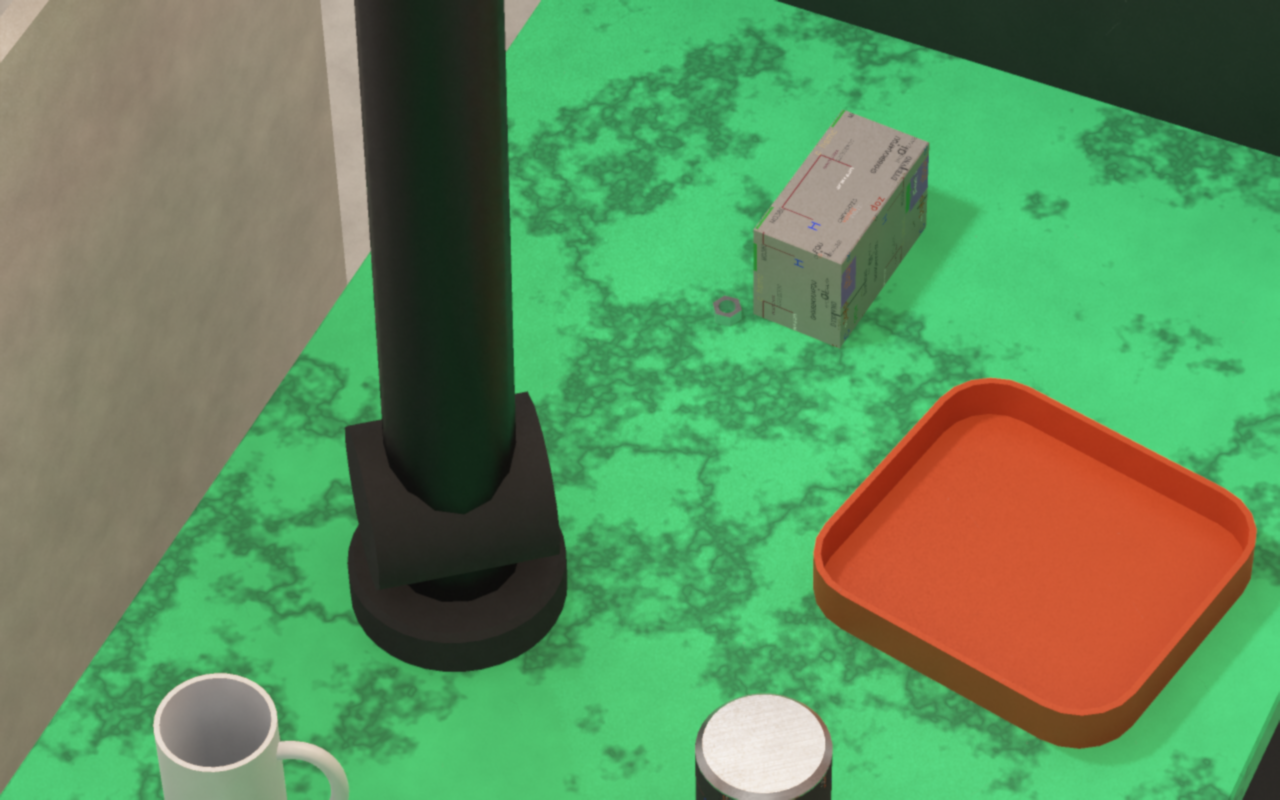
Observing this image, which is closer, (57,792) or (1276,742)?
(57,792)

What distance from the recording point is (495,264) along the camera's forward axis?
2510 mm

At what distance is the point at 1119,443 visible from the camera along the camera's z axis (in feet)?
9.232

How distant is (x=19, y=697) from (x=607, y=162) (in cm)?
57.5

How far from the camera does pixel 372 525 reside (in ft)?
8.743

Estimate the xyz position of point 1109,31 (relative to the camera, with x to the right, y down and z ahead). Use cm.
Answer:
(29.3, -23.0, 299.0)

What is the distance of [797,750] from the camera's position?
2.568 m

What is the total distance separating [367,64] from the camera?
2.379 meters

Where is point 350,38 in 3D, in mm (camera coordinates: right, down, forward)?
(-258, -322, 4268)

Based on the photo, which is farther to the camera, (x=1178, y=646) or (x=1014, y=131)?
(x=1014, y=131)

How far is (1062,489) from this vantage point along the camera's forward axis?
9.266 ft

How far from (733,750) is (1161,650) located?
30.7 cm

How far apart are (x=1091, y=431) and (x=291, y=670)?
0.492 meters

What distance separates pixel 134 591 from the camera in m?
3.362

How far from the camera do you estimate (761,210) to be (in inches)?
117.38

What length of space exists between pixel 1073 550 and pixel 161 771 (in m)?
0.559

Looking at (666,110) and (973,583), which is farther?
(666,110)

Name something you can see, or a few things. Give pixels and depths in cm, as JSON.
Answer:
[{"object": "nut", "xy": [725, 305], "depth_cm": 292.4}, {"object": "tray", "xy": [1034, 562], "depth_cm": 278.8}]
